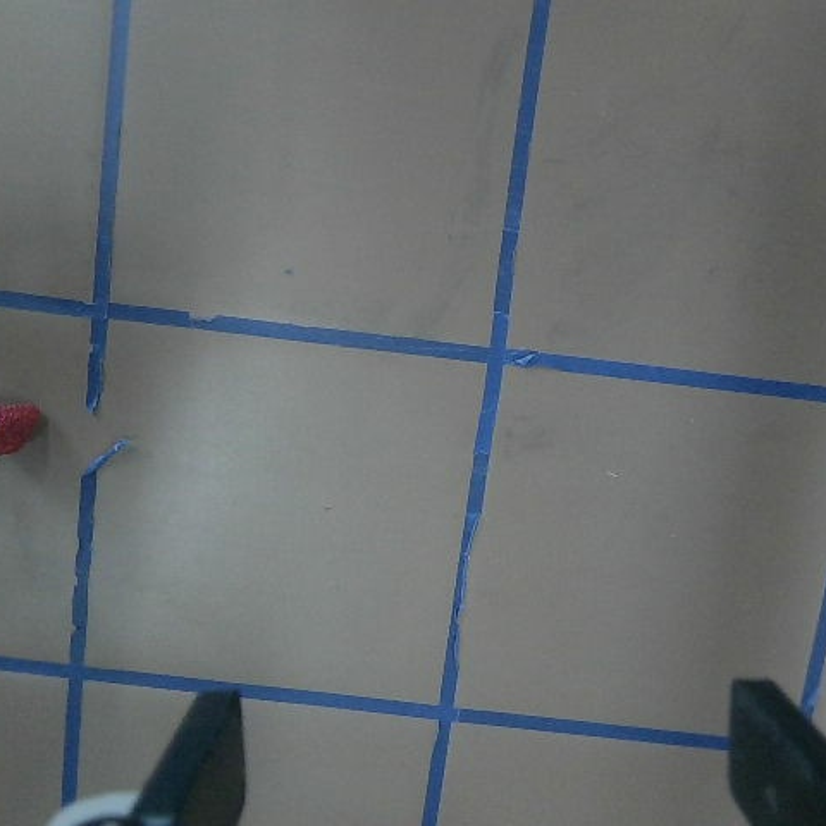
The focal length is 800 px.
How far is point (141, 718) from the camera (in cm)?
52.7
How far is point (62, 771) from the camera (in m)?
0.533
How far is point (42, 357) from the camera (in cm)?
49.2
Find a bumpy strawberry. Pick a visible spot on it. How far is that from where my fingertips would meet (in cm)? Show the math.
Where the fingertips would meet: at (481, 703), depth ≈ 16.0 cm
Bumpy strawberry: at (2, 429), depth ≈ 47.0 cm
Ahead = object depth − fingertip depth = 47.0 − 16.0 = 31.0 cm
Right of the fingertips ≈ -25.9 cm
Down from the fingertips ≈ -5.0 cm
Distance = √(ahead² + right² + down²) = √(31.0² + (-25.9)² + (-5.0)²) = 40.7 cm
